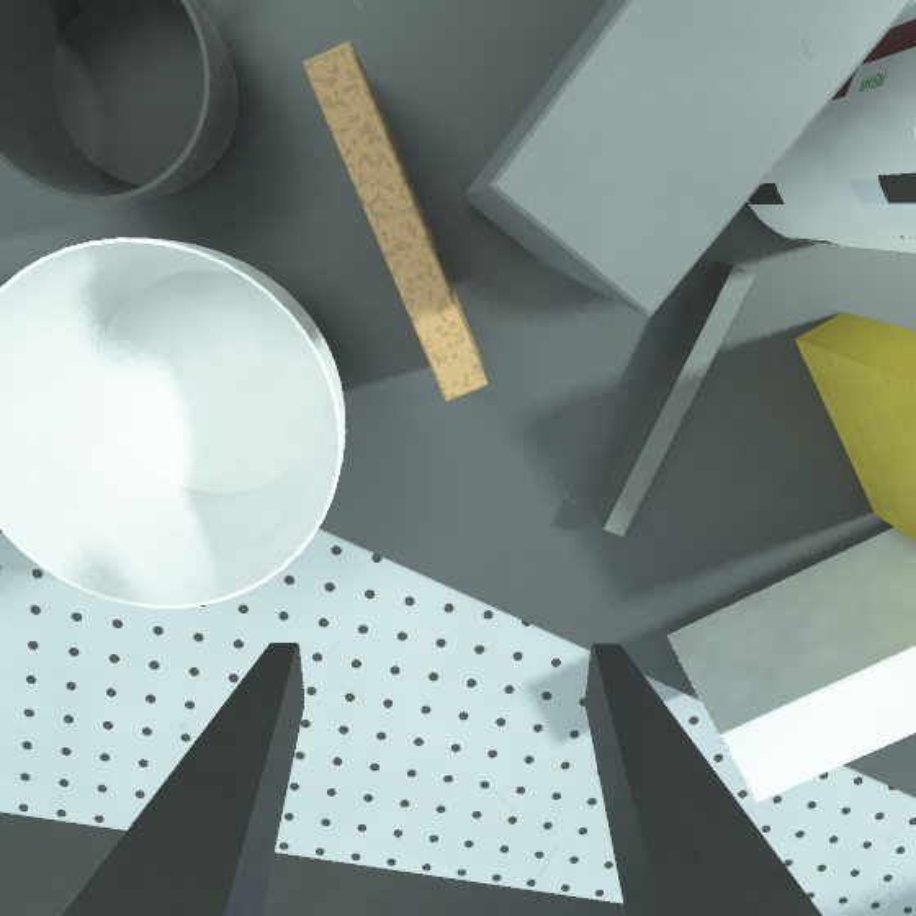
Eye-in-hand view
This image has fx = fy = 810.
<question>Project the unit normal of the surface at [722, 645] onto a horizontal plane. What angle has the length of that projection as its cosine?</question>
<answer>0 degrees.</answer>
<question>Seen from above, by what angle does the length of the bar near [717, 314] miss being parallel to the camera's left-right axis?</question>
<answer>68 degrees.</answer>
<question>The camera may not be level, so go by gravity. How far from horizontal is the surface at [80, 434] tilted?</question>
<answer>74 degrees.</answer>
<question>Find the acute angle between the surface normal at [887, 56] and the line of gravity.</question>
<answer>90 degrees.</answer>
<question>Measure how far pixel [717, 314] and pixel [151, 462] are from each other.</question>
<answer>21.9 cm.</answer>
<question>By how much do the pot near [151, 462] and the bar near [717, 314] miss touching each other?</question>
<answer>10.6 cm.</answer>
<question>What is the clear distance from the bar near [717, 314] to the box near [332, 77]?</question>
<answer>6.9 cm.</answer>
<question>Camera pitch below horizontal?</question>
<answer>73 degrees.</answer>
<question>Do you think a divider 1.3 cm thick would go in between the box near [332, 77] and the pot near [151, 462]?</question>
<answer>Yep.</answer>
